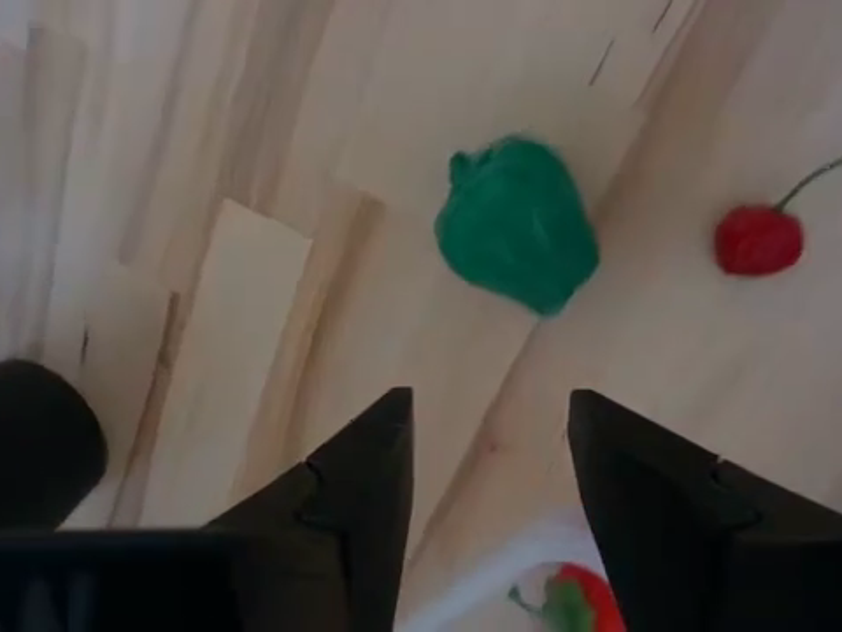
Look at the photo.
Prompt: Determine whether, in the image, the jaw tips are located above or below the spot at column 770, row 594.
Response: above

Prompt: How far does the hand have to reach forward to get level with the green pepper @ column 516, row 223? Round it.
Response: 0.07 metres

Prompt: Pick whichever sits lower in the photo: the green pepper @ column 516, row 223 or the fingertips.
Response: the fingertips

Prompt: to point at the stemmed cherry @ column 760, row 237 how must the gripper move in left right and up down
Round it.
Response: 0.09 metres to the right, then 0.02 metres up

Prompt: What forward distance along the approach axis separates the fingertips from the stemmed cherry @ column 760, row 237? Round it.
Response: 0.08 metres

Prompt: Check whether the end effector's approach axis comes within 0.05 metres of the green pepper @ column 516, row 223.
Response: yes

